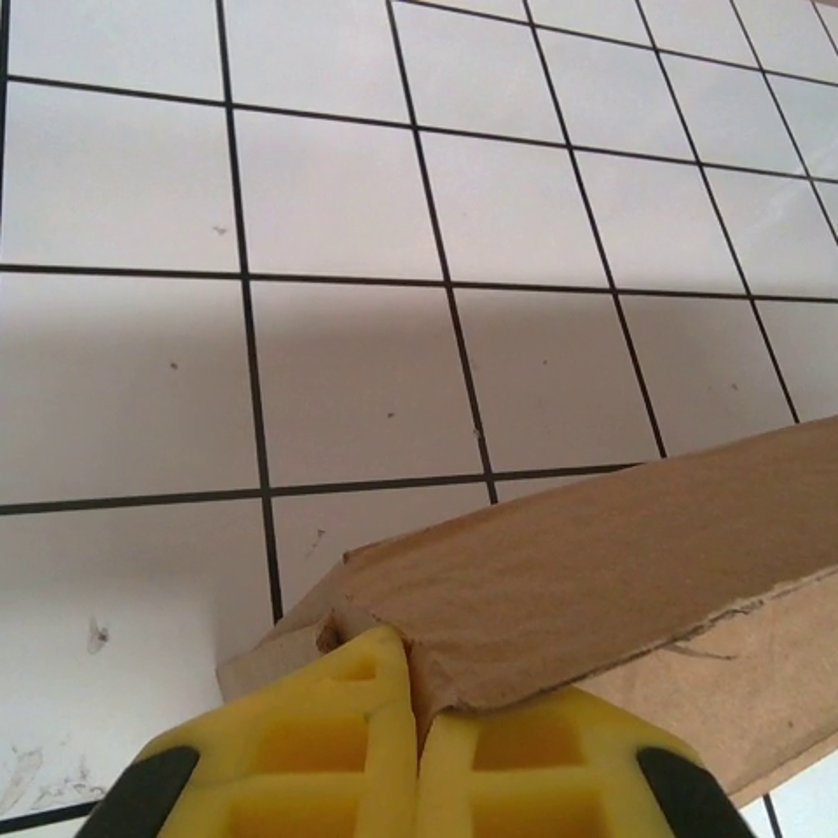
The plain brown cardboard box near (753, 592), relative to the gripper: left side or right side?
Answer:
right
